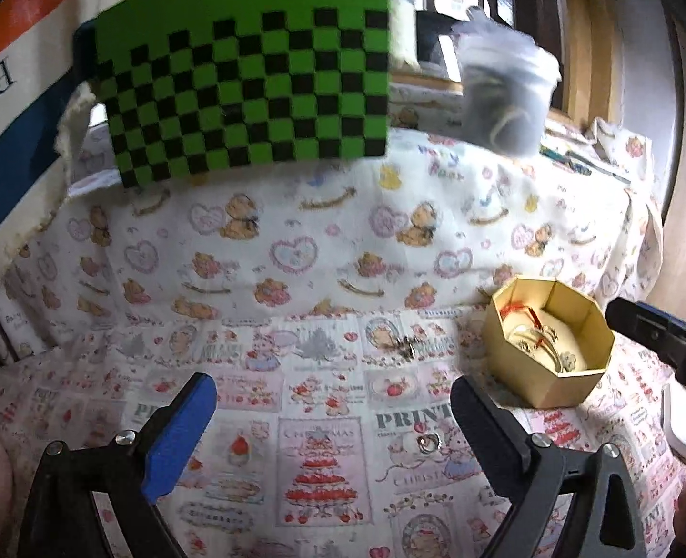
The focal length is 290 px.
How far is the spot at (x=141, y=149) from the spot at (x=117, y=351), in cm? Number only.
18.7

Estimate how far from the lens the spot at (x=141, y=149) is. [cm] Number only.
13.6

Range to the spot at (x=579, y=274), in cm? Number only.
26.3

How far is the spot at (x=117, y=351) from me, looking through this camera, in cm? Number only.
20.9

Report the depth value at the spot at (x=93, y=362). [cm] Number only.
19.6

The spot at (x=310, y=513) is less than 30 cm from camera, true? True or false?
True.

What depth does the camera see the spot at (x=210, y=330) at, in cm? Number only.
23.5

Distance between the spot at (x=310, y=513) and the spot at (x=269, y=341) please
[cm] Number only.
13.9

